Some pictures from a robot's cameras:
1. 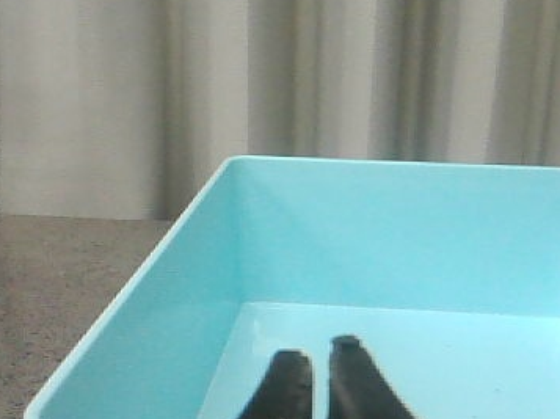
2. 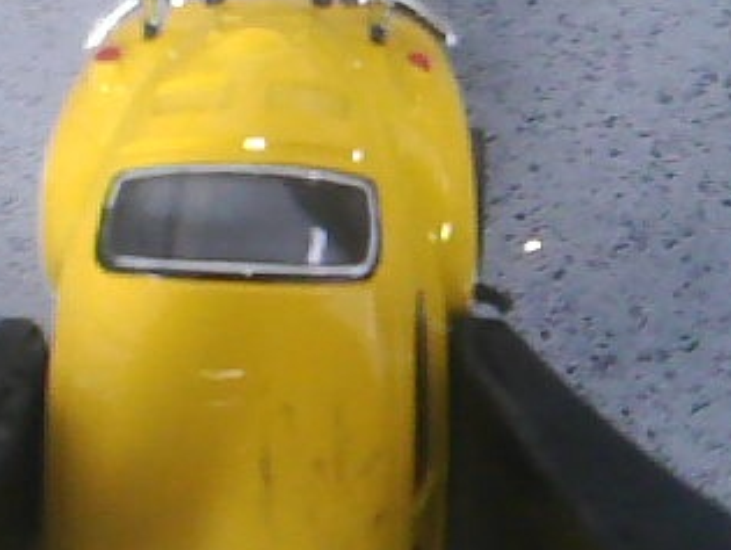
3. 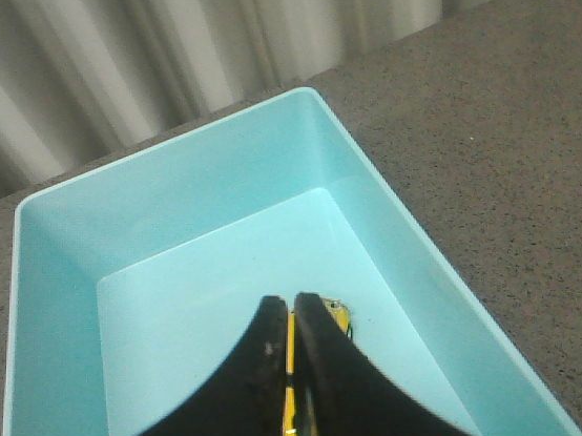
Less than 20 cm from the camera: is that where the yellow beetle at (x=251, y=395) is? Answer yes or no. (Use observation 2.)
Yes
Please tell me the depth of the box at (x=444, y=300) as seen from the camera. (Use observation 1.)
The box at (x=444, y=300) lies at roughly 48.6 cm from the camera.
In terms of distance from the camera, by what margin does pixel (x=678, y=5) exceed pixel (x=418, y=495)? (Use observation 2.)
The additional distance from the camera to pixel (x=678, y=5), beyond pixel (x=418, y=495), is 20.8 cm.
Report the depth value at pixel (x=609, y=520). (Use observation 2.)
The distance between the lens and pixel (x=609, y=520) is 7.7 cm.
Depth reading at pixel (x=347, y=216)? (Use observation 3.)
From the lens, pixel (x=347, y=216) is about 41.1 cm away.
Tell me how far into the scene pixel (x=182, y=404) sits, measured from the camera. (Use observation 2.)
In camera coordinates, pixel (x=182, y=404) has a depth of 9.4 cm.
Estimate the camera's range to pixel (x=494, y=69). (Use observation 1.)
Pixel (x=494, y=69) is at a depth of 60.4 cm.
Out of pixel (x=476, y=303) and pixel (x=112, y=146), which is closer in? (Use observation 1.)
Comparing pixel (x=476, y=303) and pixel (x=112, y=146), the smaller distance from the camera belongs to pixel (x=476, y=303).
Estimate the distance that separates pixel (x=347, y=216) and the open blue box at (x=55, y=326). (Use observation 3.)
Between pixel (x=347, y=216) and the open blue box at (x=55, y=326), the distance is 22.2 cm.
